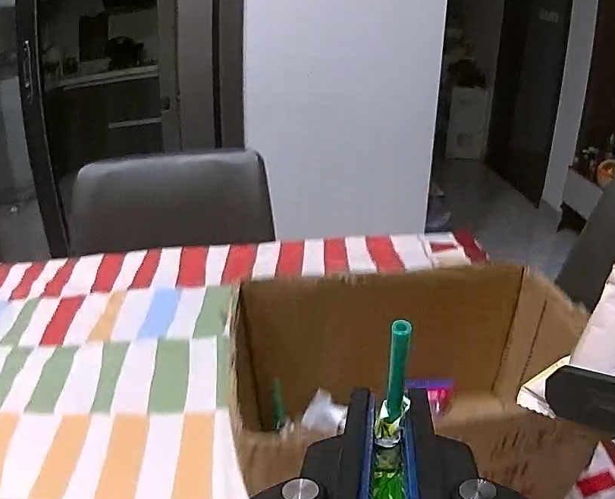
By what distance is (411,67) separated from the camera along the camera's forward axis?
1324 millimetres

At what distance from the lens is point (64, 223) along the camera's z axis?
1.64 m

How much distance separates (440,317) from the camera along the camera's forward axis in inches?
14.15

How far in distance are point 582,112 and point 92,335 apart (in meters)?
2.54

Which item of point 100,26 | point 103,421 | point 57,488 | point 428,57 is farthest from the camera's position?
point 100,26

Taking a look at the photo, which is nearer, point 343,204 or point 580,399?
point 580,399

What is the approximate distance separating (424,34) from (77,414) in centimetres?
131.7

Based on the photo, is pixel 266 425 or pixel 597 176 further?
pixel 597 176

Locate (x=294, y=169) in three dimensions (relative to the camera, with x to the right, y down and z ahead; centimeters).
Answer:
(-4.4, -25.0, 145.7)

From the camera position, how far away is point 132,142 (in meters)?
3.28

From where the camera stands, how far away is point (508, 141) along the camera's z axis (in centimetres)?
320.0

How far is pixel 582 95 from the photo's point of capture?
83.64 inches

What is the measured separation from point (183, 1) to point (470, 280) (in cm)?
143.3

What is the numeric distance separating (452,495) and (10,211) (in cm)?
197.5

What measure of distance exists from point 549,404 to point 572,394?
0.01 meters

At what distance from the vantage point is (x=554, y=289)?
12.26 inches

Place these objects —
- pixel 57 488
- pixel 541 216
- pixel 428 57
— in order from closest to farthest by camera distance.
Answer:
pixel 57 488 → pixel 428 57 → pixel 541 216

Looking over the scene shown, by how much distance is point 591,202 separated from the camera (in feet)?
6.86

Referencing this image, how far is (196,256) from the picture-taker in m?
0.68

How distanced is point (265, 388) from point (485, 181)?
3.13 meters

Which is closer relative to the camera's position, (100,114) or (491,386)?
(491,386)

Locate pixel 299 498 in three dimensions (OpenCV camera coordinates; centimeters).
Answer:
(-0.3, 4.3, 7.4)

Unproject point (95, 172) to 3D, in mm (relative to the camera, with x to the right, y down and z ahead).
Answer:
(-391, -143, 783)
